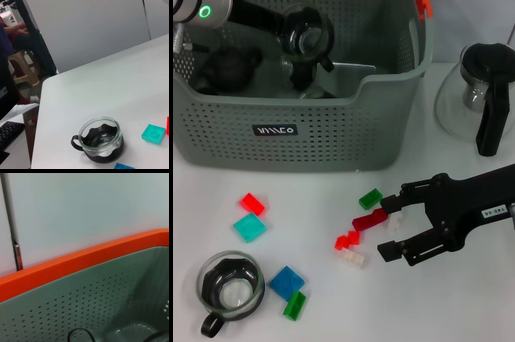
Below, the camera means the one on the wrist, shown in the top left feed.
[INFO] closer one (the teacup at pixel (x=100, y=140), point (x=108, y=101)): the teacup at pixel (x=100, y=140)
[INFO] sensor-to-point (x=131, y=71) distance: 59 cm
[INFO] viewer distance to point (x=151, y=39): 81 cm
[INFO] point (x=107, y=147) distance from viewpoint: 34 cm
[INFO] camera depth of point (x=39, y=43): 114 cm
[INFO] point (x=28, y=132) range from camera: 89 cm
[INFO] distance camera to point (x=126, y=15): 76 cm
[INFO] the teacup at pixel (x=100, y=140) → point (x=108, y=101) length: 13 cm
